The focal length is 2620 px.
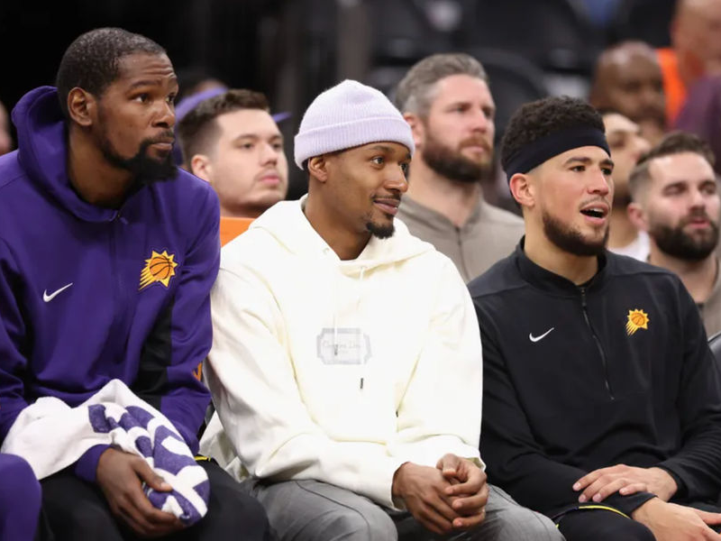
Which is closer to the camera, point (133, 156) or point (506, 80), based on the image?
point (133, 156)

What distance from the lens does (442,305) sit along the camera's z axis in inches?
326

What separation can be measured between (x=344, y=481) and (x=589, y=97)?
31.5 feet

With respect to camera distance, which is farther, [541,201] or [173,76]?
[541,201]

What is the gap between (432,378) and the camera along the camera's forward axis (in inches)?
317

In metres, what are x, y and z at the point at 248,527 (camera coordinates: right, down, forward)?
(-0.30, 0.68, 6.93)

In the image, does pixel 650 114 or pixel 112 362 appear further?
pixel 650 114

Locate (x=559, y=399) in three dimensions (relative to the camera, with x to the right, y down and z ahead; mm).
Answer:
(643, 418, 8469)

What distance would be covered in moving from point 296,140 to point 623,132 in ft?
14.4

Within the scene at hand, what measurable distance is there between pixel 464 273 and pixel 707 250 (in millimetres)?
1037

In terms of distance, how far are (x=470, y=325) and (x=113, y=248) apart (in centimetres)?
132

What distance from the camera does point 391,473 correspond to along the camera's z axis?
7.52 metres

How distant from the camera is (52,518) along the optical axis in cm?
675

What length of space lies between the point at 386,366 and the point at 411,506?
77 cm

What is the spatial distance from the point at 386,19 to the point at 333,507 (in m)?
11.2

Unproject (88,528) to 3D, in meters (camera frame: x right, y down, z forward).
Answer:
(-0.68, 0.65, 6.59)

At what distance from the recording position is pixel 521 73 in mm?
17157

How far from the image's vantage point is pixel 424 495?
23.9 feet

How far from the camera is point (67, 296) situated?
742 centimetres

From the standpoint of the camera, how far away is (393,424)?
8.00 metres

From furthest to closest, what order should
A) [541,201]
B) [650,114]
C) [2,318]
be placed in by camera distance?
[650,114] > [541,201] > [2,318]

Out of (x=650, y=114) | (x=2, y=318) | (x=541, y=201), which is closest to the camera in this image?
(x=2, y=318)

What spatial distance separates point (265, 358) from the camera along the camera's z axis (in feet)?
25.5
